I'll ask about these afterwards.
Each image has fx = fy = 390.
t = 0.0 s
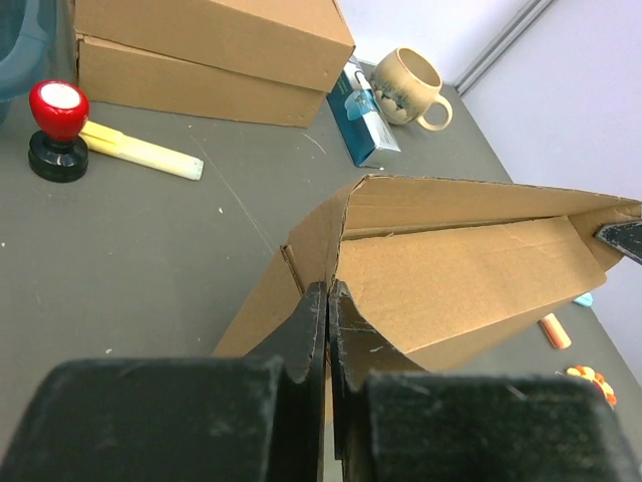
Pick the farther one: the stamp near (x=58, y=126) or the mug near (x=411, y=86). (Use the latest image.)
the mug
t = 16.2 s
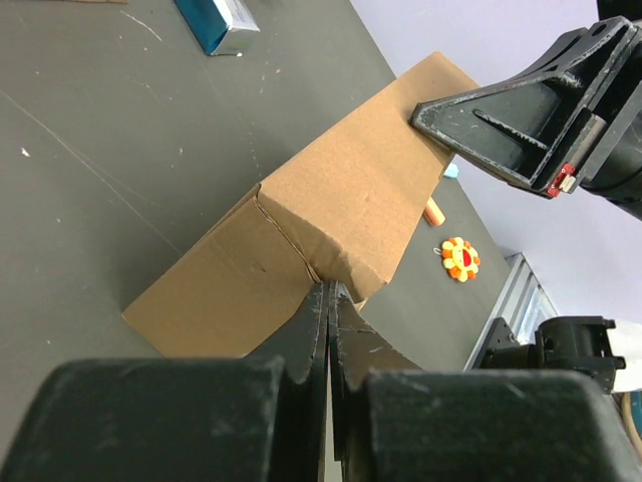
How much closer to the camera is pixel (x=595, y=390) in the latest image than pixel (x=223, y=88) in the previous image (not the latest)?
377 millimetres
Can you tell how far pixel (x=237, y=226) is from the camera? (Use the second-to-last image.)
about 382 millimetres
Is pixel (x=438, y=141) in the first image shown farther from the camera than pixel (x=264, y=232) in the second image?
yes
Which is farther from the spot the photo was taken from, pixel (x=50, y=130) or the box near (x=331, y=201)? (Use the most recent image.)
pixel (x=50, y=130)
